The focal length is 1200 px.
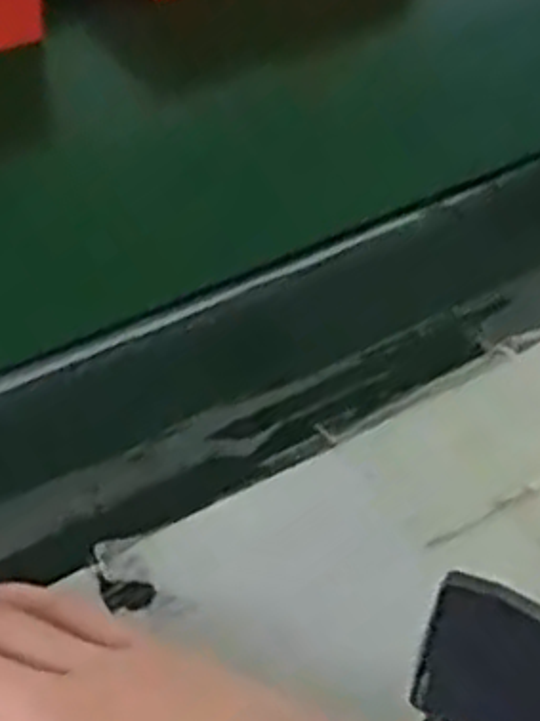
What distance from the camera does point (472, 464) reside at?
0.42 metres

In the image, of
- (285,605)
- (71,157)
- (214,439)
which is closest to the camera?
(285,605)

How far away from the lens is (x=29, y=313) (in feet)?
2.26

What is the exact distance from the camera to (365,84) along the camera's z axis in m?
0.77

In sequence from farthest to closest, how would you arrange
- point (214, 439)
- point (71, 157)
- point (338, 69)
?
1. point (338, 69)
2. point (71, 157)
3. point (214, 439)

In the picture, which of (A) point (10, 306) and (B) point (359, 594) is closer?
(B) point (359, 594)

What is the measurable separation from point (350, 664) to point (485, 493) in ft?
0.26

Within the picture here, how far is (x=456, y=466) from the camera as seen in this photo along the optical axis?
16.42 inches

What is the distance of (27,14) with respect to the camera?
1.909ft

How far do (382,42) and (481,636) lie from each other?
1.811 feet

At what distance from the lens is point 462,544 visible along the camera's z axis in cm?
40.2

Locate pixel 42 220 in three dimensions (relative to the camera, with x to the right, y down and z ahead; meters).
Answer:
(-0.126, -0.077, 0.667)

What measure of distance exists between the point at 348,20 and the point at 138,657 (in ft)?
1.68

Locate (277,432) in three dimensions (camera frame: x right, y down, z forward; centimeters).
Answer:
(0.3, 2.6, 42.7)

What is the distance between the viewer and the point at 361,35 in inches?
29.63

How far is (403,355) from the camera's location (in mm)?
454

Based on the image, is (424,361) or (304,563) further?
(424,361)

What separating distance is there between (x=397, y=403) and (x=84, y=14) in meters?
0.31

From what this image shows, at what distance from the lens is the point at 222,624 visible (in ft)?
1.22

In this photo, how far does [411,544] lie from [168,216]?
13.72 inches

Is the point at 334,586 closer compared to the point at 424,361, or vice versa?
the point at 334,586

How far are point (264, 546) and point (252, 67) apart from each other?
0.40 m

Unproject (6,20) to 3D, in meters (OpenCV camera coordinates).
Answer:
(-0.125, -0.160, 0.576)
